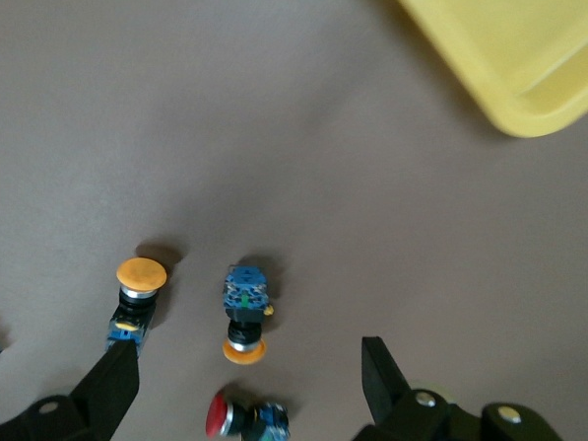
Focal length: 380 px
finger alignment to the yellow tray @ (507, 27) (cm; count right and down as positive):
[16.8, -16.8]
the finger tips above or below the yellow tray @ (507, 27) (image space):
below
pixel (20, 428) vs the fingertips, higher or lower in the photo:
lower
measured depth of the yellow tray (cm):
25.3
